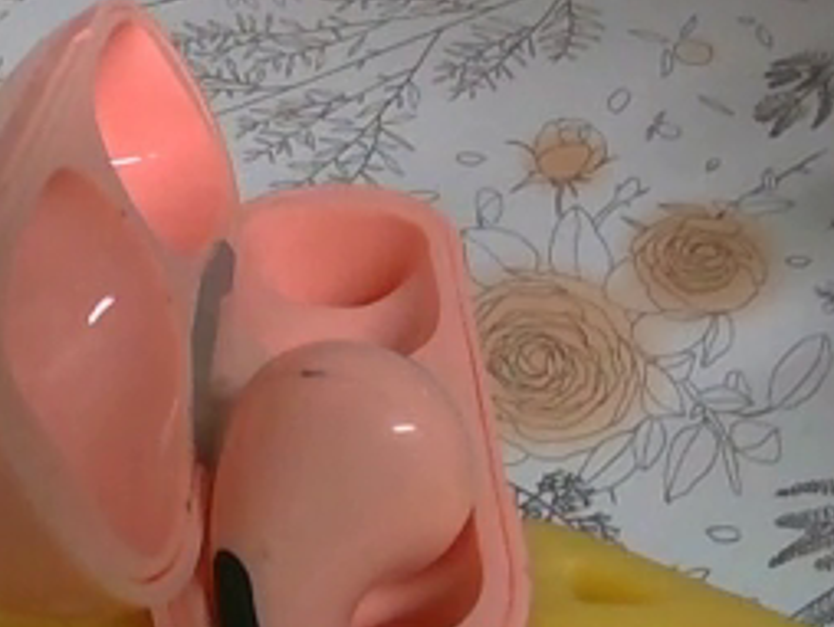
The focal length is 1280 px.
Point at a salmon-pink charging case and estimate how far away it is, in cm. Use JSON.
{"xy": [24, 362], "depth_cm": 6.4}
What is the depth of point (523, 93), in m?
0.301
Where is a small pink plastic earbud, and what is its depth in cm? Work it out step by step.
Location: (346, 461)
Edges: (211, 503), (474, 503)
Apparent span = 474 − 211 = 263 px
Real span ≈ 1.5 cm
Depth = focal length × real span ÷ apparent span = 1280 × 1.5 ÷ 263 = 7.3 cm
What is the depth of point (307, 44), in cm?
31.8
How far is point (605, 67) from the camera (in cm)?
30.6
